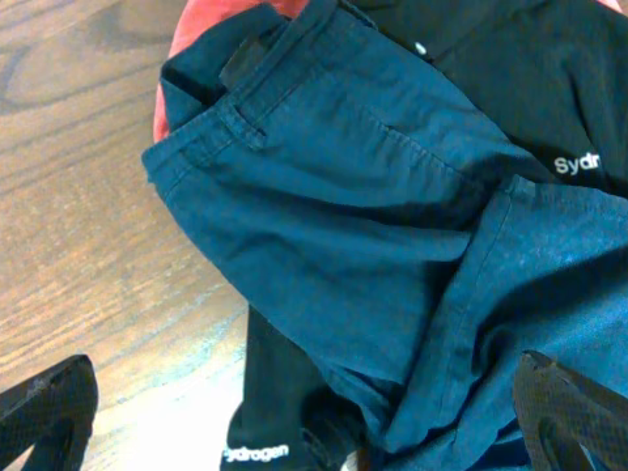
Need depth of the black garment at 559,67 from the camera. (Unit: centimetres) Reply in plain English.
The camera is 31.8 centimetres from the black garment at 559,67.
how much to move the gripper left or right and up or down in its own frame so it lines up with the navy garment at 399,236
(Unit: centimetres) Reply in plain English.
To center the navy garment at 399,236 on the tool axis, the gripper moves 6.0 centimetres to the right and 4.0 centimetres down.
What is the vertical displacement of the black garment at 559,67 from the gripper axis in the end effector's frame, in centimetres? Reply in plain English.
5.4 centimetres up in the tool frame.
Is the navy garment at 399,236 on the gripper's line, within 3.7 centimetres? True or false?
False
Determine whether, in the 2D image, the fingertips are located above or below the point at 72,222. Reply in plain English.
The fingertips appear below the point at 72,222 in the 2D image.
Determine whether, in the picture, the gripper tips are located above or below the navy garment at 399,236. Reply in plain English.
In the picture, the gripper tips are below the navy garment at 399,236.
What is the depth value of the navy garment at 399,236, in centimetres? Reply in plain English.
Somewhere near 26.3 centimetres.
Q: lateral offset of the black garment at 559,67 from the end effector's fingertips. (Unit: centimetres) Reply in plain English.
About 19.4 centimetres to the right.
